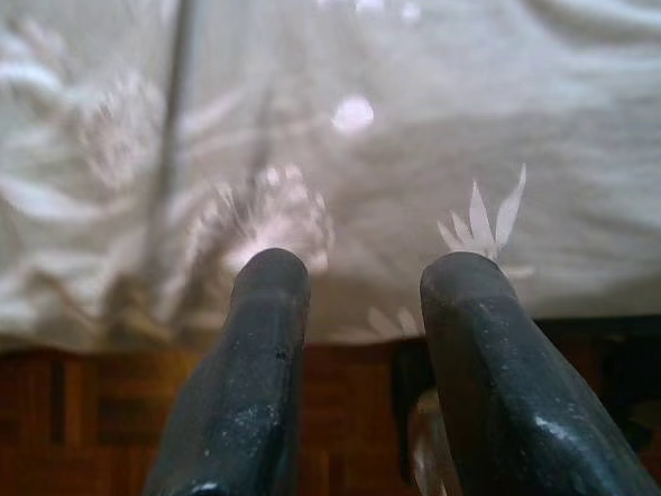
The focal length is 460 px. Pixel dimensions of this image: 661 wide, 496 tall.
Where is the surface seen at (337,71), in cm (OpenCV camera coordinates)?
(0.3, -9.8, 25.1)

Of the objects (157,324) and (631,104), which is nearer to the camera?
(631,104)

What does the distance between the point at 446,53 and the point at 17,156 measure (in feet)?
0.818

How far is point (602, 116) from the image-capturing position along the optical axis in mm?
238

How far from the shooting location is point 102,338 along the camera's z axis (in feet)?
0.918

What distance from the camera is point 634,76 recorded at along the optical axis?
23.7 cm

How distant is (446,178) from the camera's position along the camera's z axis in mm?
245

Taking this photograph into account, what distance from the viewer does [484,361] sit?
0.066 m

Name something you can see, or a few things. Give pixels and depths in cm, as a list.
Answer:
- wooden floor (71, 422): 77.4 cm

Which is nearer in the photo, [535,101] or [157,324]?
[535,101]

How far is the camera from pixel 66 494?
78.9cm

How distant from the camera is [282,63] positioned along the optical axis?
0.254 meters

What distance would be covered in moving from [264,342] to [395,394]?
2.154ft

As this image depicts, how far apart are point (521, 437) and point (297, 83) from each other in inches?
9.10

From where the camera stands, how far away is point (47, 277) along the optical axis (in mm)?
264

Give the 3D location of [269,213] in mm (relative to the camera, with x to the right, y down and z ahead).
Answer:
(-35, -19, 255)

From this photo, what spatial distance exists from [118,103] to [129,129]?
0.055 feet
